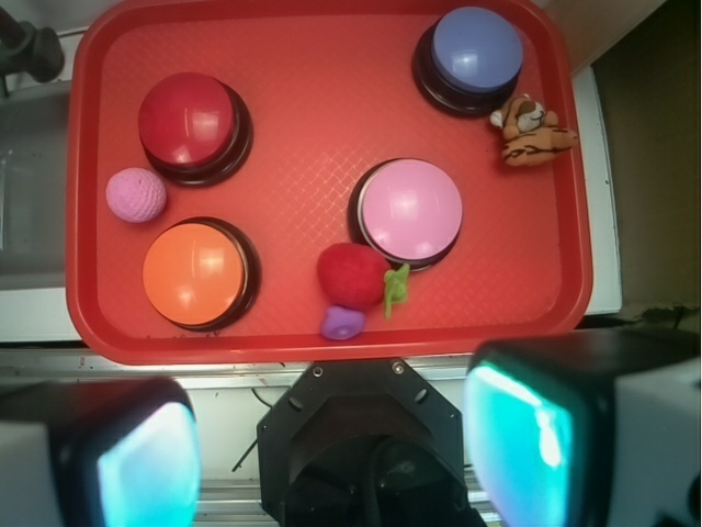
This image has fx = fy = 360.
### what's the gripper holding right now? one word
nothing

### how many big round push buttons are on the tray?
four buttons

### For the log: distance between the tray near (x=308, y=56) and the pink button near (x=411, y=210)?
15.7 cm.

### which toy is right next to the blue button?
the striped tiger toy

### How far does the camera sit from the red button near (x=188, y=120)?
24.7 cm.

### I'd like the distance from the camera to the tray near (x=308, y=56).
28.9 cm.

